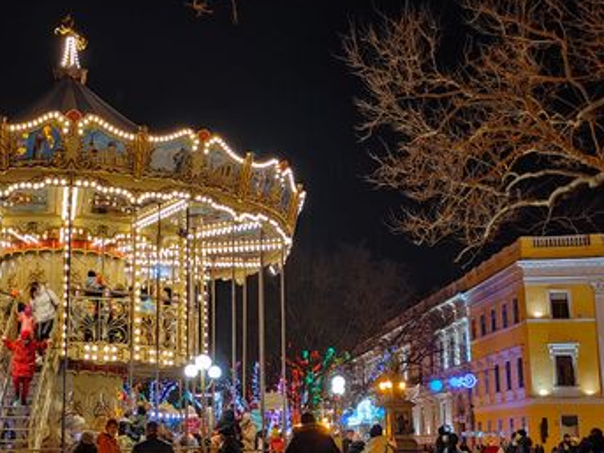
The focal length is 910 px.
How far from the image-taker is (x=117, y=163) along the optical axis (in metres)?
15.8

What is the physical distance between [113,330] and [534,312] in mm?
38262

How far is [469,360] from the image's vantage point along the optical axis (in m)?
63.5

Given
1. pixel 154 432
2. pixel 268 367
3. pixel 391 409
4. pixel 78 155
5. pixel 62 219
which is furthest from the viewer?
pixel 268 367

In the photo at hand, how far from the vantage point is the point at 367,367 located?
5334 centimetres

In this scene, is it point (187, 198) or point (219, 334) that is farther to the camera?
point (219, 334)

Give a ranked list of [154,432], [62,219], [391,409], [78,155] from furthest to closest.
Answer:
1. [391,409]
2. [62,219]
3. [78,155]
4. [154,432]

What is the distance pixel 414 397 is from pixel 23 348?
62902 millimetres

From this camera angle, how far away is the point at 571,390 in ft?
169

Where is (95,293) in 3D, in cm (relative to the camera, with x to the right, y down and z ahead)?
(-428, 139, 1867)

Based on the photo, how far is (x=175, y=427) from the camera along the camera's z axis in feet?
81.6

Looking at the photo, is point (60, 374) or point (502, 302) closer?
point (60, 374)

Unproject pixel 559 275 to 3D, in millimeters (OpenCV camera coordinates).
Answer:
(14445, 2816, 52963)

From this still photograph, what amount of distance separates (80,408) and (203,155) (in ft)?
20.2

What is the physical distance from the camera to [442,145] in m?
10.1

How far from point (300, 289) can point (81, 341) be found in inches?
1051

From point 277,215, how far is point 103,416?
546 cm

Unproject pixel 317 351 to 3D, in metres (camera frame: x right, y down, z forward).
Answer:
(0.72, 5.78, 42.24)

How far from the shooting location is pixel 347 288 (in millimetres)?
44183

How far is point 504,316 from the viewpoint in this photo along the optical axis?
56.8 metres

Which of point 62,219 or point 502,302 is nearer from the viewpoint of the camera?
point 62,219

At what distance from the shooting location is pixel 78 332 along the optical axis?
18085 millimetres

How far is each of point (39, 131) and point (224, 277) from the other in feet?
34.7
